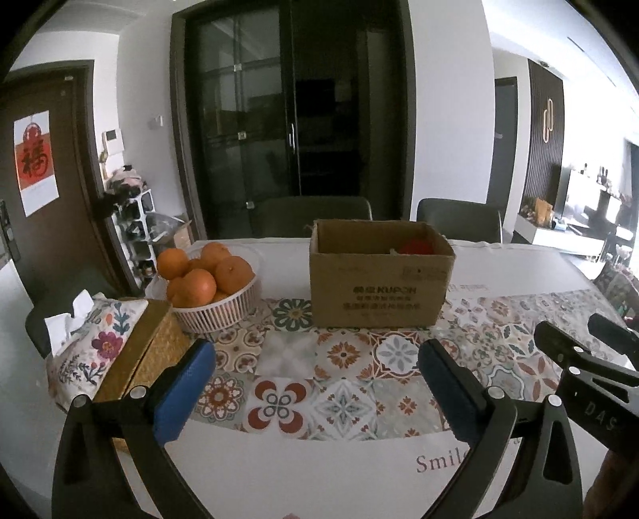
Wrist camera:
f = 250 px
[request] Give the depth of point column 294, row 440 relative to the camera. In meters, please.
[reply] About 0.26m.
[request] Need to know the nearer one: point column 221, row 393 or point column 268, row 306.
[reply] Point column 221, row 393.
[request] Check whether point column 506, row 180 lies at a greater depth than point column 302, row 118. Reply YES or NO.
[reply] YES
